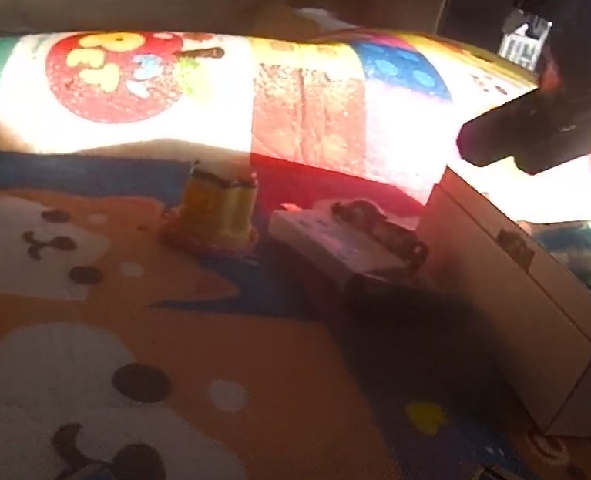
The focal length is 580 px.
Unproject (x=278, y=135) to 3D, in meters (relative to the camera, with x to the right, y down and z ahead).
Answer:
(-0.013, -0.085, 0.460)

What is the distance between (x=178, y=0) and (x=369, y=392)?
1.35 metres

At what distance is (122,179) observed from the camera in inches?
15.16

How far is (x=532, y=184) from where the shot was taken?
0.55 m

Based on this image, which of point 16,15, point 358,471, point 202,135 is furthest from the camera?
point 16,15

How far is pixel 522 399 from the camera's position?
26.8 centimetres

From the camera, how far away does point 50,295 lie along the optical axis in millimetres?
240

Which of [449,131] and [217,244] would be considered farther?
[449,131]

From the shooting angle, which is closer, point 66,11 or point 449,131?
point 449,131

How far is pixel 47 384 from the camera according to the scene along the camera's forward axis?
0.622 ft

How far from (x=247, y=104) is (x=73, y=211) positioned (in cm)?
18.7

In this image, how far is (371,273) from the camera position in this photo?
31.0cm

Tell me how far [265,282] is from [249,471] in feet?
0.45

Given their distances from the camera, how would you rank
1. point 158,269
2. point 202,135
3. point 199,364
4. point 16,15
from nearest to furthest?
1. point 199,364
2. point 158,269
3. point 202,135
4. point 16,15

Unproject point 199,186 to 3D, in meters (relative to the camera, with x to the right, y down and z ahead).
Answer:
(-0.052, -0.030, 0.312)

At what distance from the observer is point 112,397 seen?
0.19 m

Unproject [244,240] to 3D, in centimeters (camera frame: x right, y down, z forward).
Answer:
(-2.9, 0.0, 32.8)

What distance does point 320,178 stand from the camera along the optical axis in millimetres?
463

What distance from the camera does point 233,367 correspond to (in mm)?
232

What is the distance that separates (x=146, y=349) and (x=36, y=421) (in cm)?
6.2

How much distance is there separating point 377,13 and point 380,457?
1.38m

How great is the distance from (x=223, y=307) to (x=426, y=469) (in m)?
0.12

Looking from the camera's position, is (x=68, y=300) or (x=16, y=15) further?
(x=16, y=15)
